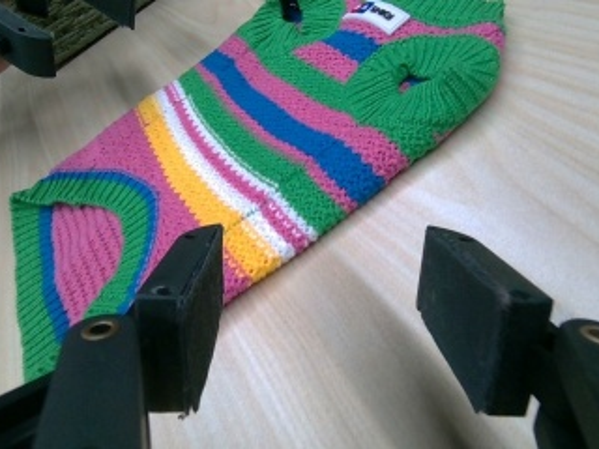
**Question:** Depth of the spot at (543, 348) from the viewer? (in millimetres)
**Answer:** approx. 69 millimetres

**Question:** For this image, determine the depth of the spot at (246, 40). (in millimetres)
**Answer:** approx. 245 millimetres

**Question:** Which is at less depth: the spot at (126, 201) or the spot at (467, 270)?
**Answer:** the spot at (467, 270)

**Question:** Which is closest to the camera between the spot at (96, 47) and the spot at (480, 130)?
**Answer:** the spot at (480, 130)

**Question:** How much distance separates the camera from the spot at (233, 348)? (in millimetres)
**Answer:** approx. 151 millimetres

